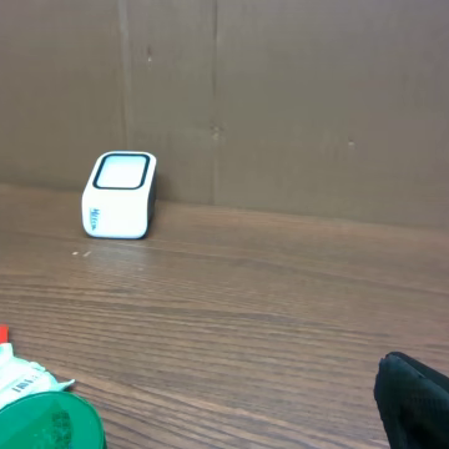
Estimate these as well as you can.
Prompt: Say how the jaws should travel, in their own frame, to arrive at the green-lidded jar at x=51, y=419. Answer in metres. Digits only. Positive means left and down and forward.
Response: (0.067, 0.101, 0.069)

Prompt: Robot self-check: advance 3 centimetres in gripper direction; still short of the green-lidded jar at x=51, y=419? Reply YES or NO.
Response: YES

